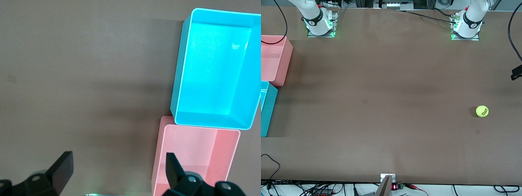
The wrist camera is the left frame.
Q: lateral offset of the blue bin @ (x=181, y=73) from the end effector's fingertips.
156 millimetres right.
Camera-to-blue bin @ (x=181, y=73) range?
448 millimetres.
